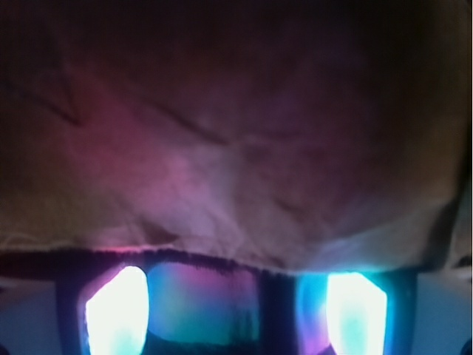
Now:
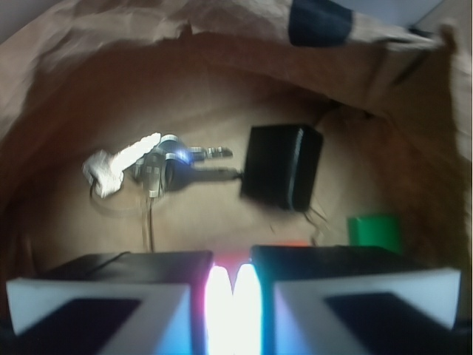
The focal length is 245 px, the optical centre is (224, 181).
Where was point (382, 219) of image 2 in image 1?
out of view
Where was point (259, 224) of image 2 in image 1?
out of view
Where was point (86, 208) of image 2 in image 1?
out of view
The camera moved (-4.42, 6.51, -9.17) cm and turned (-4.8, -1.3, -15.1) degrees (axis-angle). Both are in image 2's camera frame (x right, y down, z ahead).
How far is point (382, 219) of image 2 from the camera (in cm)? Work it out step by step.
Match in image 1: out of view, so can't triangulate
Depth ≈ 15.4 cm
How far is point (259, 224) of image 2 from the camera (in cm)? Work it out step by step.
Match in image 1: out of view, so can't triangulate
Depth ≈ 16.6 cm
